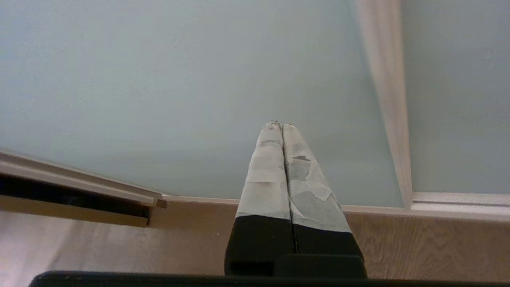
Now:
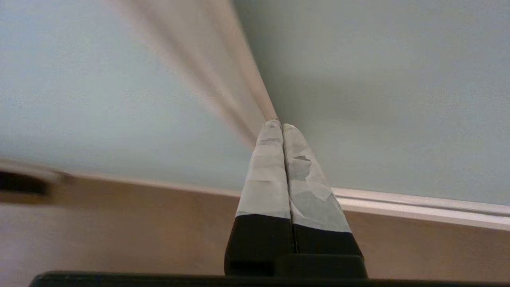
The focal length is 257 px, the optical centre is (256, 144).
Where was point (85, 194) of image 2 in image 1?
[174, 216]
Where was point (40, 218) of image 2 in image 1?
[142, 238]
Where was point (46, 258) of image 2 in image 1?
[147, 271]
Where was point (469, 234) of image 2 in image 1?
out of view
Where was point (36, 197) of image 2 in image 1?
[139, 220]
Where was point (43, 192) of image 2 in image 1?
[143, 215]
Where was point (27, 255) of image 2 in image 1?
[134, 269]
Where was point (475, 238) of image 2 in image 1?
out of view
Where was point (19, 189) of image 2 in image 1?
[127, 212]
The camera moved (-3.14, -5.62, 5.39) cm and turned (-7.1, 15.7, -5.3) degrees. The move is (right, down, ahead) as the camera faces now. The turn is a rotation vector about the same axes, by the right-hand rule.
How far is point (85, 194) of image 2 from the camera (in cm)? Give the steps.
Same point in image 1: (174, 216)
Lens distortion: small
Corrected for the turn = (174, 216) rotated by (7.1, -15.7, 5.3) degrees = (84, 178)
Shift in y = 178 - 194 = -16 px
Pixels from centre = 178 - 144 = 34 px
Depth = (focal length * move down - pixels from centre * move ahead) / shift = (257 * (-5.62) - 34 * 5.39) / (-16) = (-1444.34 - 183.26) / (-16) = -1627.6 / (-16) = 101.7 cm
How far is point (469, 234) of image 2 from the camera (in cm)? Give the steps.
Same point in image 1: out of view, so can't triangulate
Depth ≈ 71.9 cm
